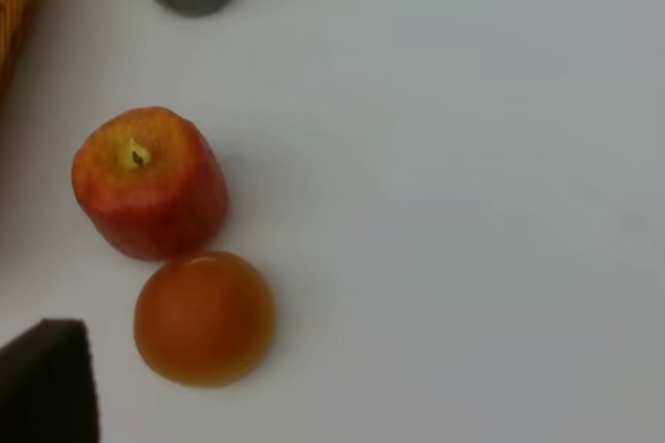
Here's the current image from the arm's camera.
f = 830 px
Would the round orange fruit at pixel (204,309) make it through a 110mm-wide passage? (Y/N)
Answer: Y
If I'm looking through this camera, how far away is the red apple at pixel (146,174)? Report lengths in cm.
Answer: The red apple at pixel (146,174) sits about 40.2cm away.
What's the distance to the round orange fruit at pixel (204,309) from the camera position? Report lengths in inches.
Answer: Its depth is about 15.0in.
